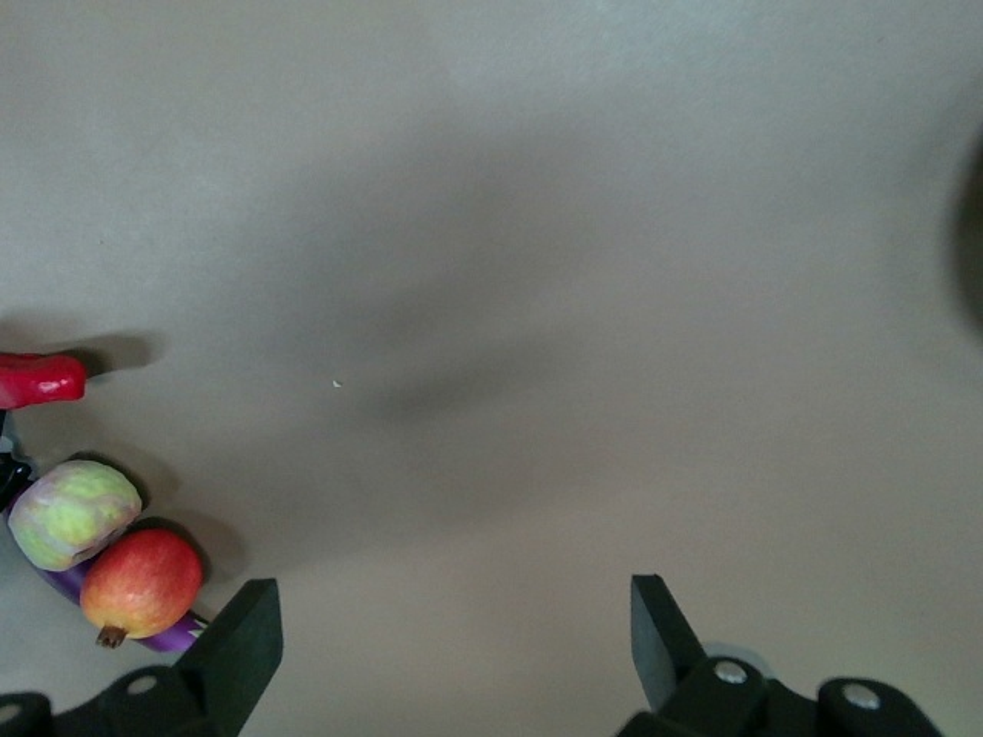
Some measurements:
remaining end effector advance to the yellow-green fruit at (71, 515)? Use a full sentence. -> The fingertips would come level with the yellow-green fruit at (71, 515) after a forward move of 25.3 centimetres.
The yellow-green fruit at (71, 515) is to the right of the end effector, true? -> nope
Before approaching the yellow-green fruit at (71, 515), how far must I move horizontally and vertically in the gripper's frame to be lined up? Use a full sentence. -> Aligning the claw with the yellow-green fruit at (71, 515) in the tool frame takes 29.0 centimetres to the left and 7.3 centimetres down.
